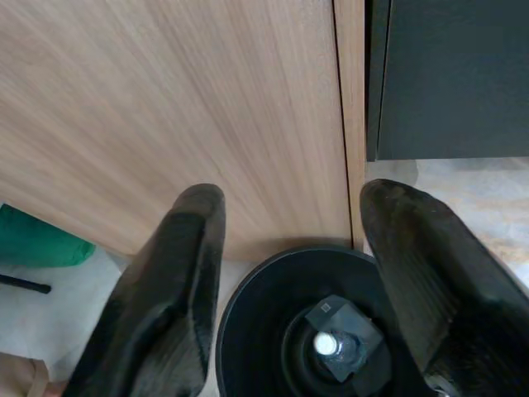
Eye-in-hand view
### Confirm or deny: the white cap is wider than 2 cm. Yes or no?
yes

